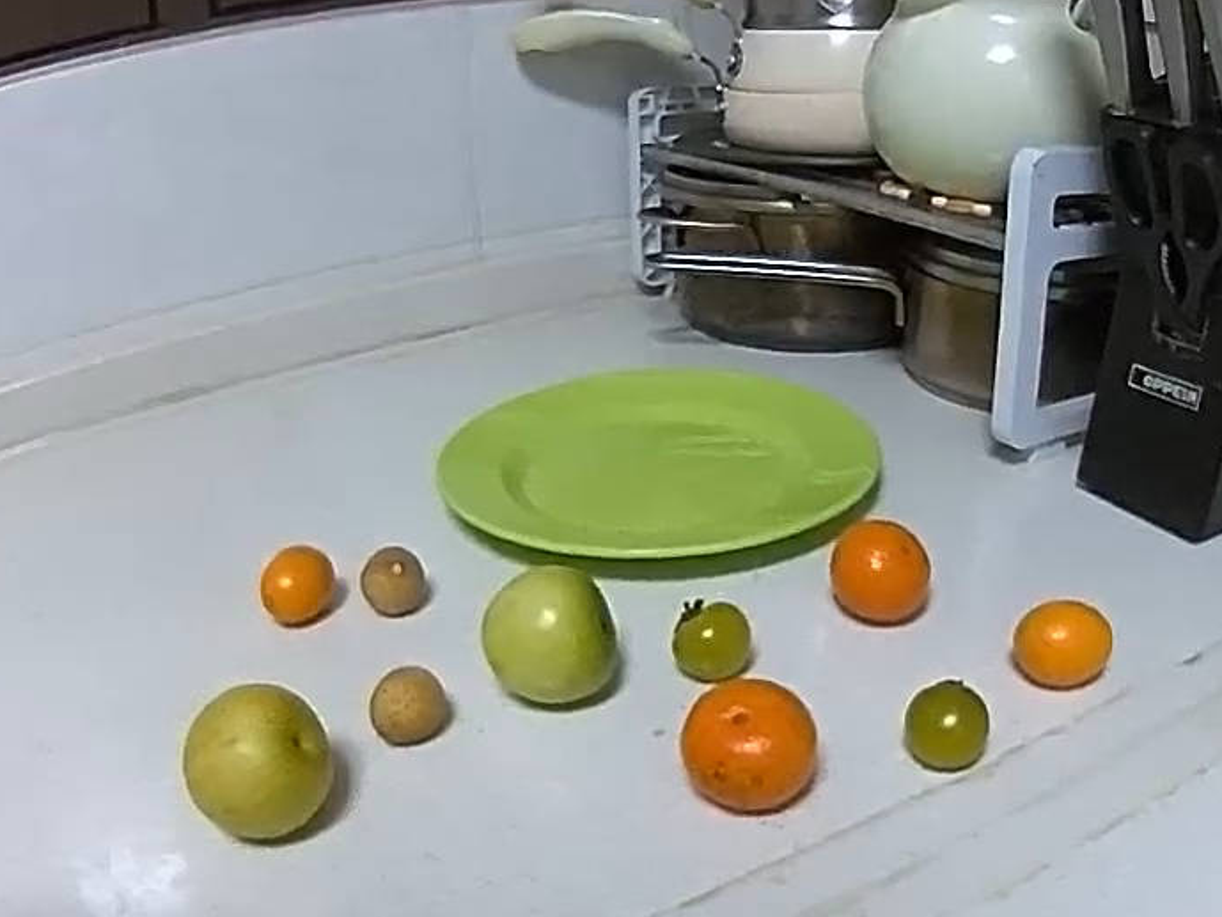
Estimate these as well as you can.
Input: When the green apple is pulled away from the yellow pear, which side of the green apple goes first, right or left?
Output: Right
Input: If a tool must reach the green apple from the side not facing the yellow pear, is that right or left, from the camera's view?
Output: Right
